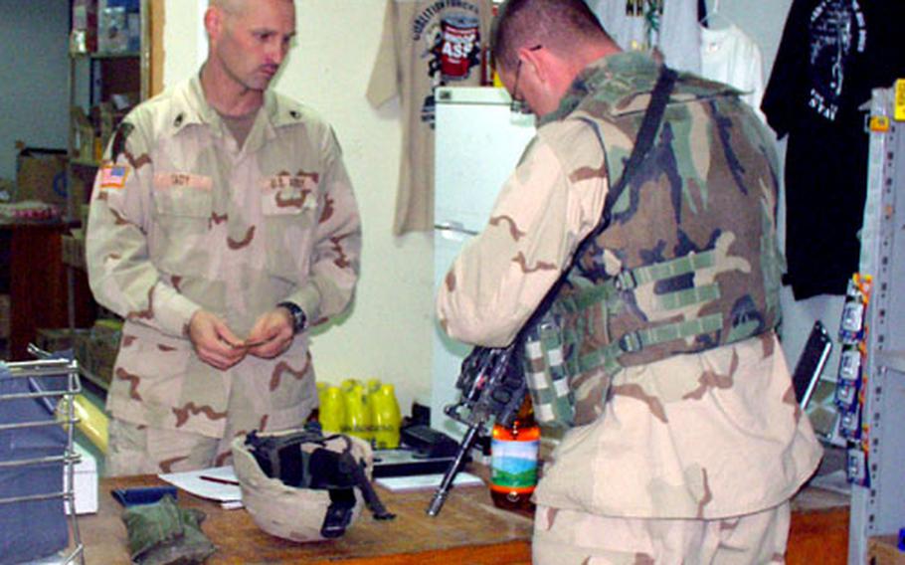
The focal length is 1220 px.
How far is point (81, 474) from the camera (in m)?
2.154
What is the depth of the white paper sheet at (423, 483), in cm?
246.0
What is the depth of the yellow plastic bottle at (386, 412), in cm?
547.7
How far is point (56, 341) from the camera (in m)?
7.484
